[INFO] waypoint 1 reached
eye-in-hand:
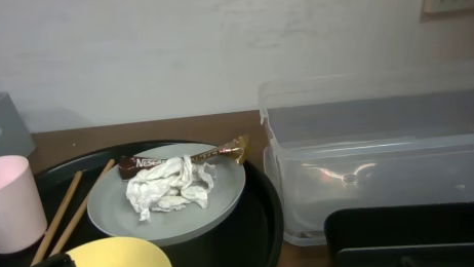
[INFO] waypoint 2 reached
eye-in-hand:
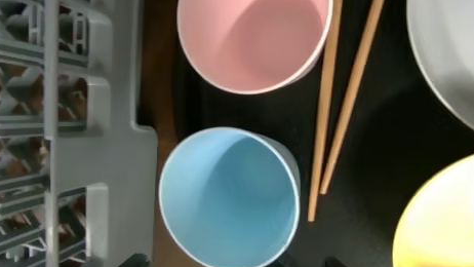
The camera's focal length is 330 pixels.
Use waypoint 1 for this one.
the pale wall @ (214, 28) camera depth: 57.1 cm
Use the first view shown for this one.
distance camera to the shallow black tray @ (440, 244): 30.2 cm
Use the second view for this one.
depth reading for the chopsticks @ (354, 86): 22.4 cm
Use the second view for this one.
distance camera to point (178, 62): 25.1 cm
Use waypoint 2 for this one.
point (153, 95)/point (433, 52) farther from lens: point (153, 95)
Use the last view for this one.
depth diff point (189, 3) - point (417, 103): -4.3 cm
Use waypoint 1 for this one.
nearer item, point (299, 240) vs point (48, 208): point (299, 240)
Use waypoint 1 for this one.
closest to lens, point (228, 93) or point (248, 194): point (248, 194)
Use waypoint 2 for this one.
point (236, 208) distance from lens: 23.6 cm
